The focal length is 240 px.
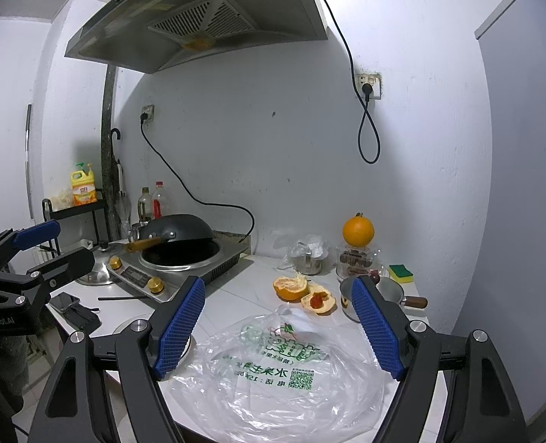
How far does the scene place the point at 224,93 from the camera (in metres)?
0.827

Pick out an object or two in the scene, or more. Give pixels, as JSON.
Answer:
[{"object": "phone", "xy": [65, 301]}]

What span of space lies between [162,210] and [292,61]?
2.679ft

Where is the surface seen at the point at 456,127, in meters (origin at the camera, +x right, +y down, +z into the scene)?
(0.620, -0.314, 0.572)

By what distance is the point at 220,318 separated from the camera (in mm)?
538

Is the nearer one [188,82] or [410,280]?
[410,280]

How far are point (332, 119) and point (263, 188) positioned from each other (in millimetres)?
350

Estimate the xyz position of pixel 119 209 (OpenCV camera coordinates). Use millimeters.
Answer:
(-860, -58, 1121)

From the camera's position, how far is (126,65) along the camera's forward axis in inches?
30.28

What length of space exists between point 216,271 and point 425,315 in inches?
24.33

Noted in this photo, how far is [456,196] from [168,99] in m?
1.255

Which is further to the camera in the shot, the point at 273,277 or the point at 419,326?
the point at 273,277

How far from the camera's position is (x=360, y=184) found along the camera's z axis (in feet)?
2.437

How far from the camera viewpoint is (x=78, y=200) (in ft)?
3.050

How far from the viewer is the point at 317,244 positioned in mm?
726

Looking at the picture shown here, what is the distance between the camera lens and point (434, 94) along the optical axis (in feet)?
1.882

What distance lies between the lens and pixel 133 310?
52.4 centimetres

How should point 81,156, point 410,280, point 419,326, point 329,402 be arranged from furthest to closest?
point 81,156, point 410,280, point 329,402, point 419,326
